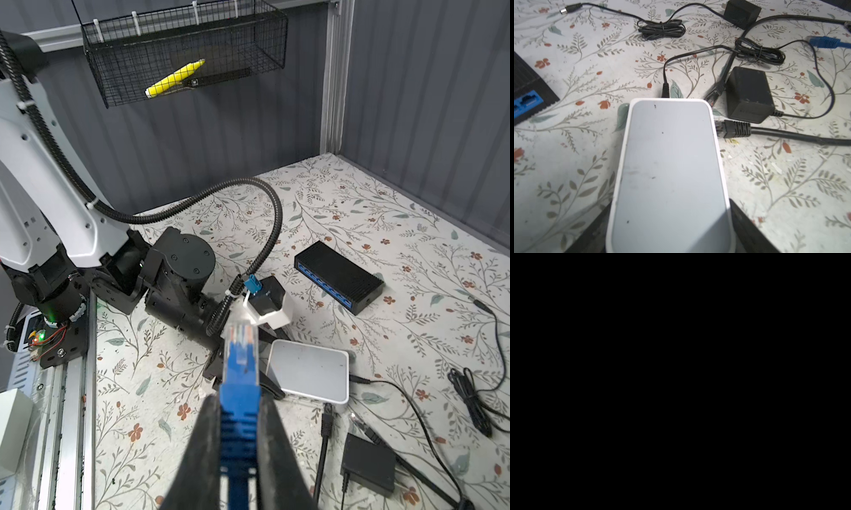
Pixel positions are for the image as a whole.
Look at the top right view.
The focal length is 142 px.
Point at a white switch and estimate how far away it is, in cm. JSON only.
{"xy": [669, 164], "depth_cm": 9.4}
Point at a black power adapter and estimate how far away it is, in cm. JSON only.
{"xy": [748, 93], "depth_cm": 13.2}
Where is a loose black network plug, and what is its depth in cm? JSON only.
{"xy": [733, 129], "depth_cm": 12.8}
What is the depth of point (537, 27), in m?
0.204
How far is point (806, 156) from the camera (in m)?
0.133
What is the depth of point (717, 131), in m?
0.129
